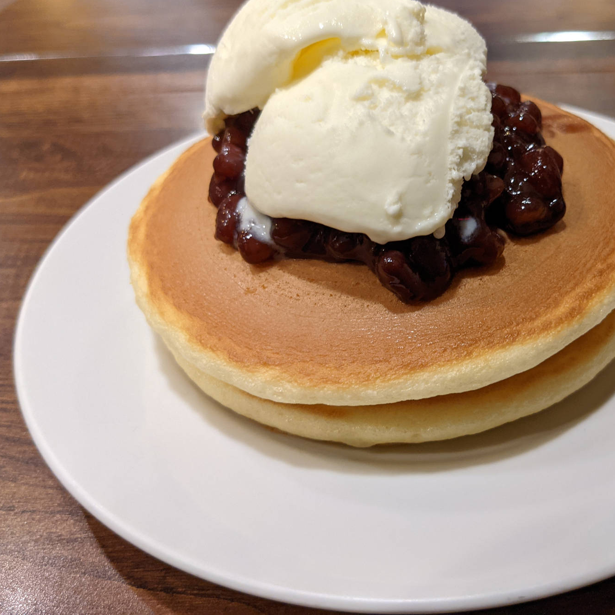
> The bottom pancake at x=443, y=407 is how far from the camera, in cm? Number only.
20.7
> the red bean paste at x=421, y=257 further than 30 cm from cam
No
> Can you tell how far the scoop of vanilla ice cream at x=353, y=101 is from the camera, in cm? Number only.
19.9
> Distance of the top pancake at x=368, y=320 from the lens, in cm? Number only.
20.6
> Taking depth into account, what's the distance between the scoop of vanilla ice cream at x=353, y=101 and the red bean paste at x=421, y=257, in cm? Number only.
4.0
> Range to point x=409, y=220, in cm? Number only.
19.6
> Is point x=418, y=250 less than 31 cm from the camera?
Yes
